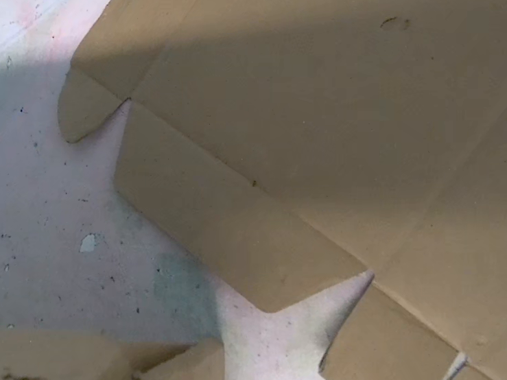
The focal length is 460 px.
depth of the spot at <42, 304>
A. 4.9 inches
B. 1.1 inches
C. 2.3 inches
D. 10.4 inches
D
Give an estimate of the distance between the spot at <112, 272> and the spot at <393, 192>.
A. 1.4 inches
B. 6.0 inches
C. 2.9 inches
B
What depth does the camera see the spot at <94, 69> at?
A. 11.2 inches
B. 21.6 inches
A
